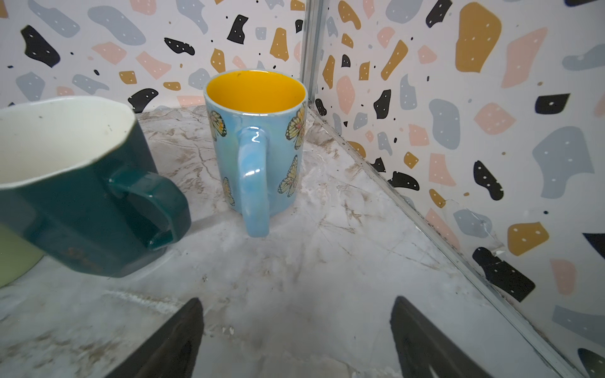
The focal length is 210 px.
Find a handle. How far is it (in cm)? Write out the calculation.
Position in the image: (253, 139)
Edges: (251, 126), (254, 236)
Size in pixels = sqrt((254 - 251)^2 + (236 - 126)^2) = 110 px
Physical size: about 7.9 cm
Depth = focal length * physical size / size in pixels = 210 * 7.9 / 110 = 15.1 cm
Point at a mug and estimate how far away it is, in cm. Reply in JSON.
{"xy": [89, 202], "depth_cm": 11.4}
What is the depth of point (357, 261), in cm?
20.7
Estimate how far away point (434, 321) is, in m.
0.177
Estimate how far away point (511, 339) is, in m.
0.174
